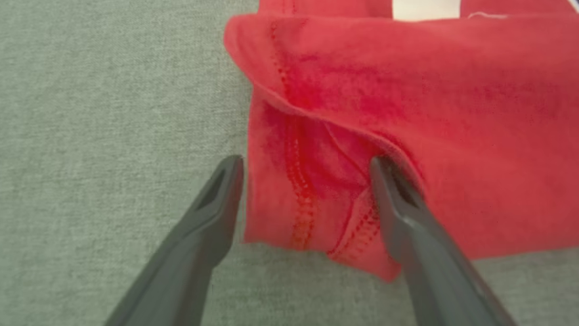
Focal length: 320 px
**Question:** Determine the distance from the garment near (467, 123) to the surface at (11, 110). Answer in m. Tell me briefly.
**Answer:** Best guess: 0.177 metres.

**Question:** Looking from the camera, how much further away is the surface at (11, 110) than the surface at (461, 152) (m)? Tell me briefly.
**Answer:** 0.034 metres more distance.

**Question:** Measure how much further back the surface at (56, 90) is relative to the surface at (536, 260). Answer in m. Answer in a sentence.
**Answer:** The gap is 0.039 metres.

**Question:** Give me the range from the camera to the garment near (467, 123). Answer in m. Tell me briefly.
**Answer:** Somewhere near 0.101 metres.

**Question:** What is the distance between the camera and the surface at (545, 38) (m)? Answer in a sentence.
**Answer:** The depth is 0.101 metres.

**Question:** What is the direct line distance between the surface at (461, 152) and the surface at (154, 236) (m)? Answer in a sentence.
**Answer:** My estimate is 0.100 metres.

